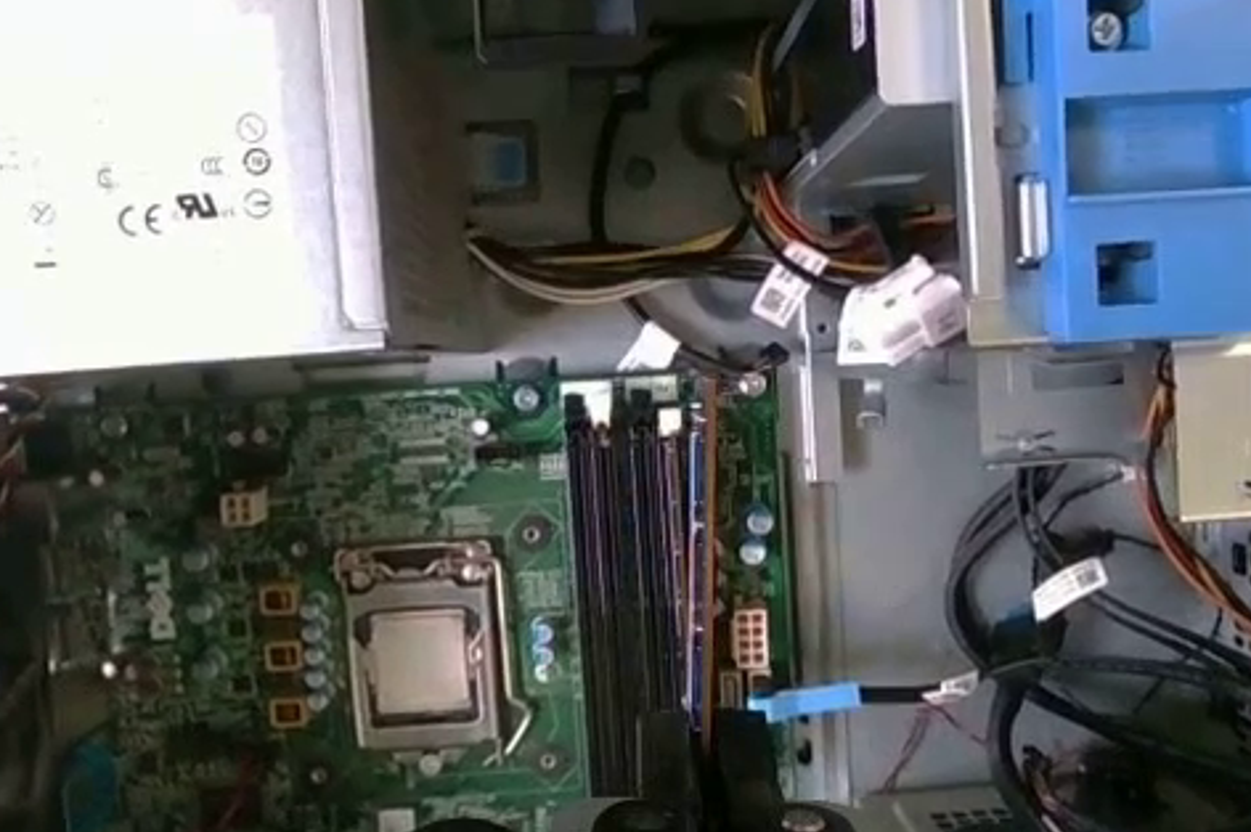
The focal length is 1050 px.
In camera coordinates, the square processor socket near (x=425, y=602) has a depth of 13.1 inches.
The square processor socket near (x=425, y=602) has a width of 2.0 inches.
